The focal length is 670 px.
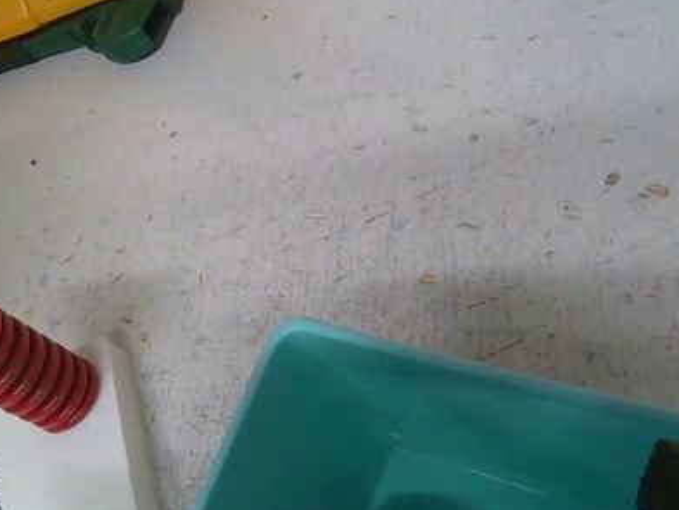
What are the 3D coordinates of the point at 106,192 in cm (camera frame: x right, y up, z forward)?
(-11.9, 3.2, 33.5)

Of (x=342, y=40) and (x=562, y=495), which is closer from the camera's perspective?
(x=562, y=495)

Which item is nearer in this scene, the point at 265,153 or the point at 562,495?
the point at 562,495

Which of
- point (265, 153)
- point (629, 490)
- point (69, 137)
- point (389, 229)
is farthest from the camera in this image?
point (69, 137)

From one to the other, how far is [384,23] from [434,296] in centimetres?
15.1

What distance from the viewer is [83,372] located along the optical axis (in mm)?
248

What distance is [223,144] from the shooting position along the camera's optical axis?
318 mm

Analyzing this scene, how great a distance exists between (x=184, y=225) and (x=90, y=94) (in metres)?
0.146

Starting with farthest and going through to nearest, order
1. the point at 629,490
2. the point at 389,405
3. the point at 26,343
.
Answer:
1. the point at 26,343
2. the point at 389,405
3. the point at 629,490

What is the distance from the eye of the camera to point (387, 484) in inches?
7.87

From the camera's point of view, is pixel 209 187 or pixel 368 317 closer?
pixel 368 317

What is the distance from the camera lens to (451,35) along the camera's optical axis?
0.295m

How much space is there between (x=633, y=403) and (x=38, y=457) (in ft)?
0.697

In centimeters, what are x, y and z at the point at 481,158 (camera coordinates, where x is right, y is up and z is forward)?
(5.3, 3.6, 25.4)

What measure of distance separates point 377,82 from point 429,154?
5.3 centimetres

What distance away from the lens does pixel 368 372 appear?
161mm

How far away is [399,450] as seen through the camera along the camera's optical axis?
20.3cm

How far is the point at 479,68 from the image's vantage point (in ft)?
0.912

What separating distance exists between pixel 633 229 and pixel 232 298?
0.479 feet

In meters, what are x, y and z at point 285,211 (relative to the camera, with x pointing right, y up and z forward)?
(-0.023, 0.018, 0.279)

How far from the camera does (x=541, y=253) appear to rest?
22.4 centimetres

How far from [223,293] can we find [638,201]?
0.506ft

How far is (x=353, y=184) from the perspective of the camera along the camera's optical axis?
0.893ft
